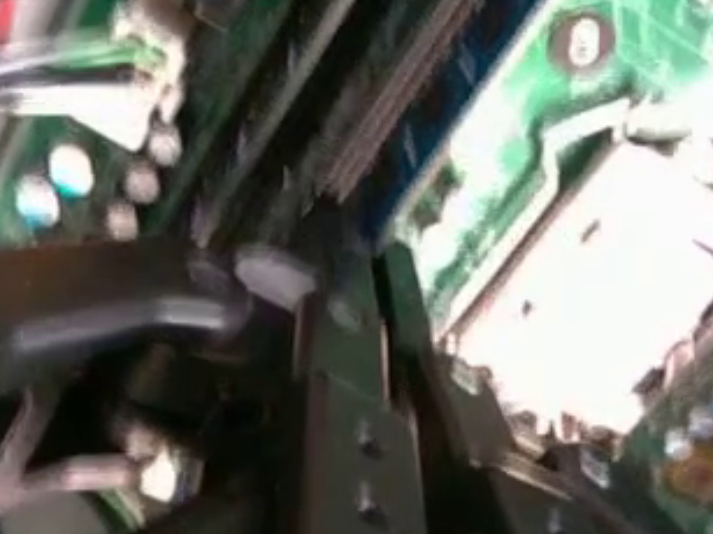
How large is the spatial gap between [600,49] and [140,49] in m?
0.082

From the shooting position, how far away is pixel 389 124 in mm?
164

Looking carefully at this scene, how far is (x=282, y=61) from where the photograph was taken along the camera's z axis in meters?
0.160

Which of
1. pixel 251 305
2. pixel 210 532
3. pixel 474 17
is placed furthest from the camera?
pixel 474 17

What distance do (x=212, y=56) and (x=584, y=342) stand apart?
9.4 centimetres

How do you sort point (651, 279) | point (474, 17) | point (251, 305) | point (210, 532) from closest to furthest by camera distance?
point (210, 532)
point (251, 305)
point (474, 17)
point (651, 279)

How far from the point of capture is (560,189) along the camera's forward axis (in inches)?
7.10

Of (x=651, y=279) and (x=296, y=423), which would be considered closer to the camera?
(x=296, y=423)

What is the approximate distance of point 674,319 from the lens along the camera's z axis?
0.628 ft

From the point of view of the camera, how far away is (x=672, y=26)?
0.169 m

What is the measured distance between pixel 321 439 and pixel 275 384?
0.073ft

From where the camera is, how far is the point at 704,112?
17.6 cm

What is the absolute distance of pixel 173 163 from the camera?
0.543 ft

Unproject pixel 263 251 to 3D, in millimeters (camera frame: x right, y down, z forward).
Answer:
(-13, -2, 131)

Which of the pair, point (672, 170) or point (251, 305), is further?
point (672, 170)

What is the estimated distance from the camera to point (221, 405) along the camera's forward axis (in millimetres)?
115

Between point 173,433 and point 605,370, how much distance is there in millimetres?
110

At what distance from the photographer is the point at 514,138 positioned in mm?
176

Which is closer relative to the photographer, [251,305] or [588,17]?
[251,305]

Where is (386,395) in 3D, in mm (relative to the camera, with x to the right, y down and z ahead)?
(4, 16, 111)

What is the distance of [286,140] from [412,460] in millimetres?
82

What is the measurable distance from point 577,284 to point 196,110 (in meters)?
0.082

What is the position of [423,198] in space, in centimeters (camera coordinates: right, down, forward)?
(1.3, -1.3, 18.1)
